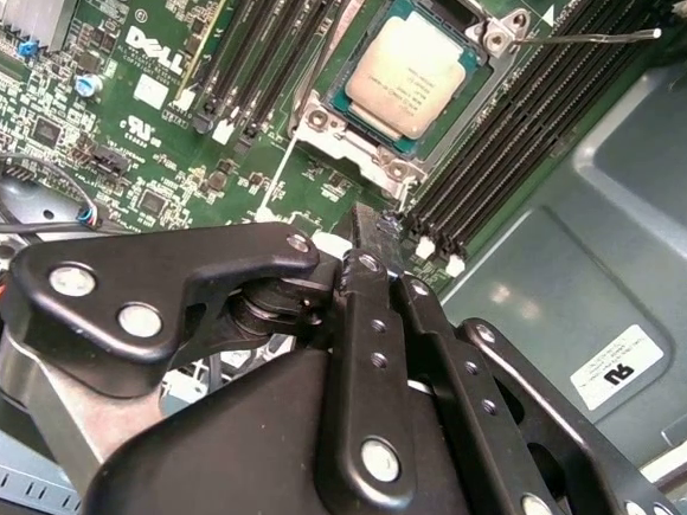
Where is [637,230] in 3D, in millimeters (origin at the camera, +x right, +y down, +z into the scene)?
(112, -10, 180)

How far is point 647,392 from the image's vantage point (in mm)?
147

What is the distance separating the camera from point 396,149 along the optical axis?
0.748 ft

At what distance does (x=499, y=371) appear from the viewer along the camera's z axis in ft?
0.354

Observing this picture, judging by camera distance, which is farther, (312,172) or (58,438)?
(312,172)

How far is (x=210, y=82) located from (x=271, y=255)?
0.137 m

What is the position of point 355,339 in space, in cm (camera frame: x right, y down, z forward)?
(0.2, 1.5, 8.5)

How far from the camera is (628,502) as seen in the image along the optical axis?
0.082m

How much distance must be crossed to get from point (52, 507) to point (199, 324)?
0.738 ft

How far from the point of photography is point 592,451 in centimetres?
9.2

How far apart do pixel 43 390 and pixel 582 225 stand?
0.675 ft

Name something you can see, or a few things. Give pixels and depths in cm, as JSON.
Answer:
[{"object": "cpu cover", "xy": [357, 148], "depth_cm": 22.3}, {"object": "thin locking lever", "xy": [605, 38], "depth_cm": 15.8}, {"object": "green board", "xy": [133, 109], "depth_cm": 21.9}]

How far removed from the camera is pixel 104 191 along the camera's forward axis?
9.42 inches

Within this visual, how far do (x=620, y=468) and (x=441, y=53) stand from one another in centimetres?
17.2

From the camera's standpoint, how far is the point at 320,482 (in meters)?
0.061

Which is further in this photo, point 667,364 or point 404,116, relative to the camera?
point 404,116

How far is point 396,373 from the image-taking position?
0.268ft

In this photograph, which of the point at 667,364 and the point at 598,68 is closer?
the point at 667,364
